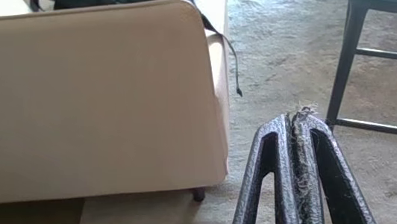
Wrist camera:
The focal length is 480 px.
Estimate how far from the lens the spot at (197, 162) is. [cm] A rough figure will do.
approximately 116 cm
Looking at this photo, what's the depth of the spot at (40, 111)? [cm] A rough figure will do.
approximately 105 cm
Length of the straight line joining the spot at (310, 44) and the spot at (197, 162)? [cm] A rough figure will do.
approximately 84 cm
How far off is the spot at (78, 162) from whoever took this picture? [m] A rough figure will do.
approximately 1.17 m
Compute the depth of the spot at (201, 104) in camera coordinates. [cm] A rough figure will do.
approximately 103 cm
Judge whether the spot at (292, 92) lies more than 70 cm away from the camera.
yes
